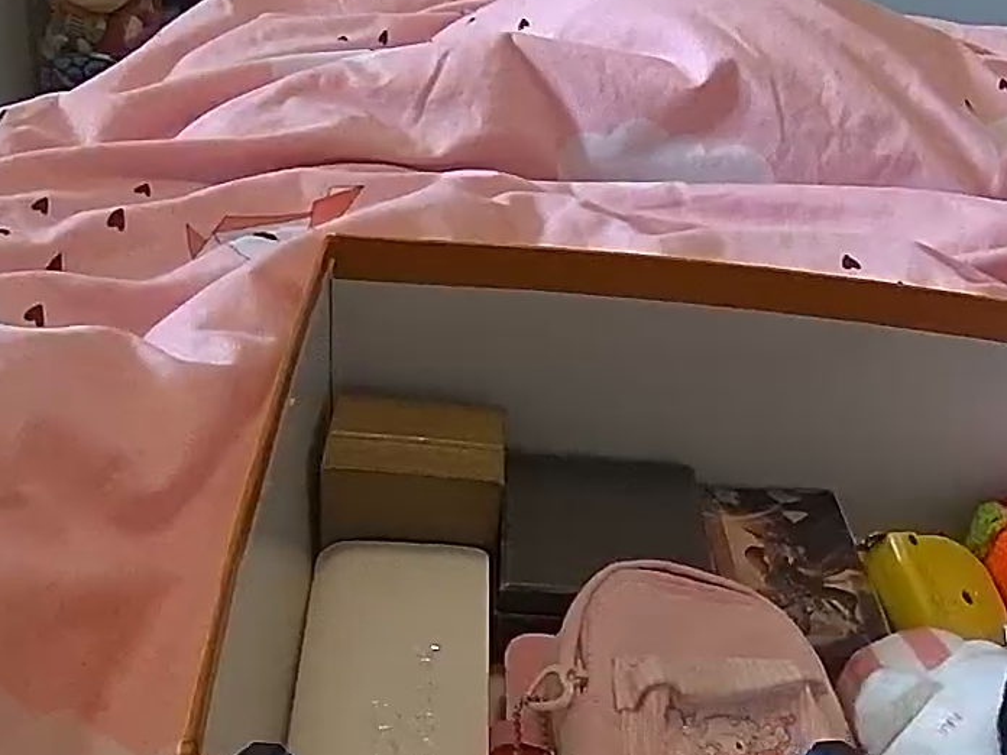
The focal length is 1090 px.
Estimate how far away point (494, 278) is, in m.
0.354
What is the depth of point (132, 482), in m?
0.355
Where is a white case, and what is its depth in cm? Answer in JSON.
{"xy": [387, 668], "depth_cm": 31.5}
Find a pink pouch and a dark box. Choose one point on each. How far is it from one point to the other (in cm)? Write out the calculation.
Pink pouch: pixel (690, 697), depth: about 27.4 cm
Dark box: pixel (596, 531), depth: about 36.6 cm
Offset across the image: about 4.5 cm
Depth offset = 36.6 - 27.4 = 9.2 cm
Total distance = sqrt(offset across the image^2 + depth offset^2) = sqrt(4.5^2 + 9.2^2) = 10.2 cm
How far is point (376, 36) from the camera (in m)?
0.863
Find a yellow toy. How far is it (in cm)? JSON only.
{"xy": [932, 585], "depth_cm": 36.0}
